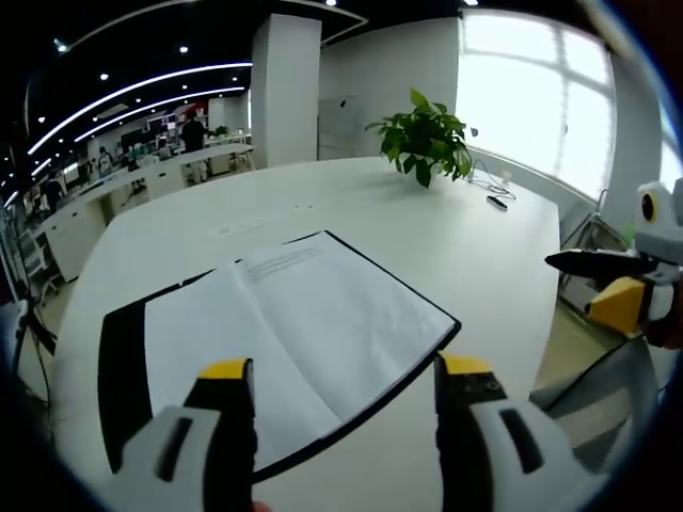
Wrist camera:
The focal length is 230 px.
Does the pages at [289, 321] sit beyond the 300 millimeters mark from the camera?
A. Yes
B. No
B

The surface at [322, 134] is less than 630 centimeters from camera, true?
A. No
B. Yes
B

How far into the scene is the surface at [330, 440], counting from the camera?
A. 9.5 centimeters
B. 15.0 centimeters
B

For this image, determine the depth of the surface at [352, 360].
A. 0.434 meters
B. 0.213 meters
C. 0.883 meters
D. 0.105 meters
B

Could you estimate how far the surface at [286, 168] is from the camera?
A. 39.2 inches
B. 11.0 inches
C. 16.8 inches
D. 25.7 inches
A

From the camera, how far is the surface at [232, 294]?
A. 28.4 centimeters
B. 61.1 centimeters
A

